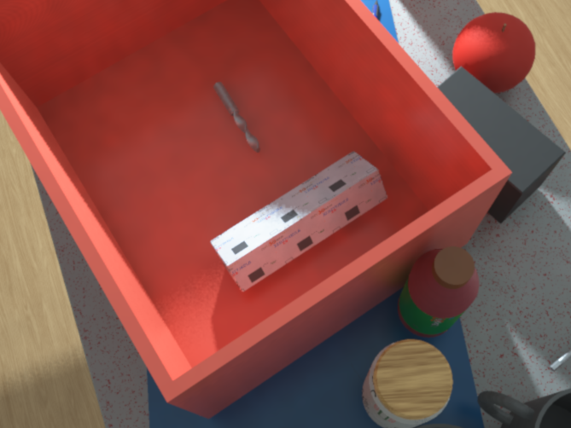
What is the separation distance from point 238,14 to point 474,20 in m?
0.265

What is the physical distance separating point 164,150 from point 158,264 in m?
0.127

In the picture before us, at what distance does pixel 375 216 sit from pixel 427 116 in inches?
5.86

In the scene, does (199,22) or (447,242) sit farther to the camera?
(199,22)

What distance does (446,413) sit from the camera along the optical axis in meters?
0.596

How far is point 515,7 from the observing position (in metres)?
1.615

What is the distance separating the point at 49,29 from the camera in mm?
653

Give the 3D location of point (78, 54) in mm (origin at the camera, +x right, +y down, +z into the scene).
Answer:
(-220, -169, 705)

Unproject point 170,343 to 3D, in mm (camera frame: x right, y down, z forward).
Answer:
(-100, 113, 577)

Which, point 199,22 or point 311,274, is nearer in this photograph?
point 311,274

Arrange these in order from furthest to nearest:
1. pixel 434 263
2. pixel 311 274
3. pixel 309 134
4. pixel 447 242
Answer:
pixel 309 134 > pixel 311 274 > pixel 447 242 > pixel 434 263

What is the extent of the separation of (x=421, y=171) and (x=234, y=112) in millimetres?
211

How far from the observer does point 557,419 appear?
23.13 inches

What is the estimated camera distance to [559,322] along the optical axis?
62.2 centimetres

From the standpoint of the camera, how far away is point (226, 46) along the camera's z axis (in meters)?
0.747

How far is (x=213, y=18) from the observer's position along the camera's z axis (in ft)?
2.501

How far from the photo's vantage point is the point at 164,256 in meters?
0.662

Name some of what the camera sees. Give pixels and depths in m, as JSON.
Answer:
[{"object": "box", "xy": [300, 220], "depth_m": 0.610}, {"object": "bottle", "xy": [438, 291], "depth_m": 0.512}]
